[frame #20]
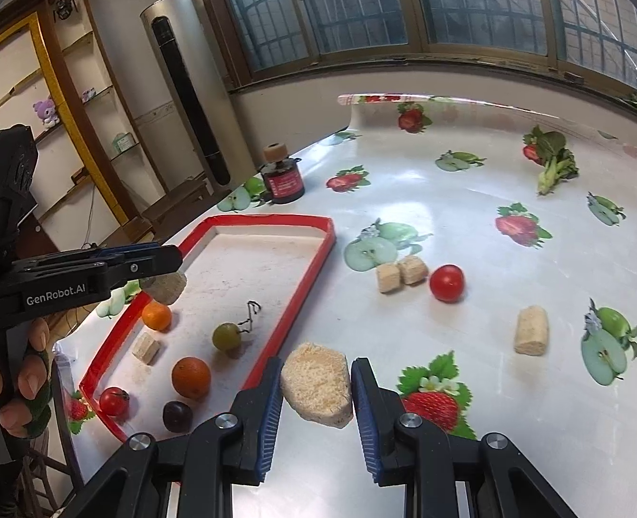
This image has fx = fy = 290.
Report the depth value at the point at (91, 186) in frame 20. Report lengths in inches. 61.2
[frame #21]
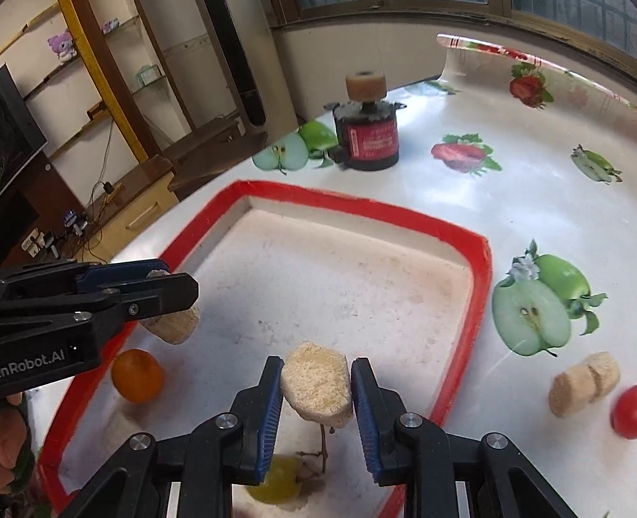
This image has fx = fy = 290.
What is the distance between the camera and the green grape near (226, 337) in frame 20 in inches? 9.7
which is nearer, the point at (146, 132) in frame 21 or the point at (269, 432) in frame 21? point at (269, 432) in frame 21
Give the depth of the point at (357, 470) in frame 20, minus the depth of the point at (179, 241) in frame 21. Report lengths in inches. -2.0
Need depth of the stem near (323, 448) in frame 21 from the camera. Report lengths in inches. 4.8
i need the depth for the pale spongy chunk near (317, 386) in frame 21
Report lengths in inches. 3.9
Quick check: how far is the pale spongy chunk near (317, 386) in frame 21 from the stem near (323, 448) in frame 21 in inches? 2.1
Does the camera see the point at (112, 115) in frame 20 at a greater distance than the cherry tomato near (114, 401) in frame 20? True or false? true
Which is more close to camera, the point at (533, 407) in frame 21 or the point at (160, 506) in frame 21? point at (160, 506) in frame 21
